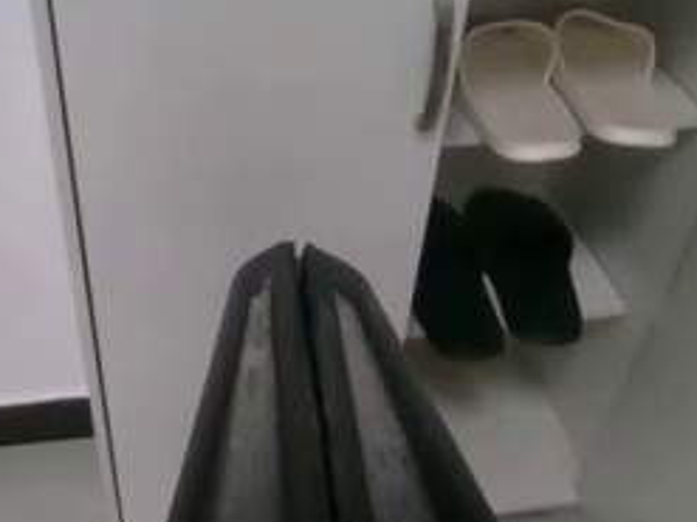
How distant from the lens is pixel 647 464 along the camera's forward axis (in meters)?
0.98

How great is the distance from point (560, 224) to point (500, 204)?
0.233 feet

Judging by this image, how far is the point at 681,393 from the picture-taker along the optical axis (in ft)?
3.02

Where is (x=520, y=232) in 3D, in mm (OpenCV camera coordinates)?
(178, -28, 1030)

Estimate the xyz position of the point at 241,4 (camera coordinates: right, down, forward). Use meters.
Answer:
(-0.067, -0.155, 0.568)

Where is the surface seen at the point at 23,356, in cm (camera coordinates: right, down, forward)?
(-41.4, 12.2, 113.4)

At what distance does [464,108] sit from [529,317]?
0.26 meters

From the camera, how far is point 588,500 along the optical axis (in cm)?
109.9

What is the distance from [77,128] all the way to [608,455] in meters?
0.72

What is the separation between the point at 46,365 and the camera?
1.16 m

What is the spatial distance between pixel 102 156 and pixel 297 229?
0.16 metres

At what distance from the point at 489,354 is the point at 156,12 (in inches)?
19.75

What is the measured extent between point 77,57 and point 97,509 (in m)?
0.77

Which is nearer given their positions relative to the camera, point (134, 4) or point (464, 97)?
point (134, 4)

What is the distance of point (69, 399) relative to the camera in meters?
1.19

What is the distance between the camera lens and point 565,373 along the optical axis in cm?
113.6

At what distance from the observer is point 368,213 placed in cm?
71.5

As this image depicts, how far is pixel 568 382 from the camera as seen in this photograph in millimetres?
1130

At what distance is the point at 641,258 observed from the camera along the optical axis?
964 mm
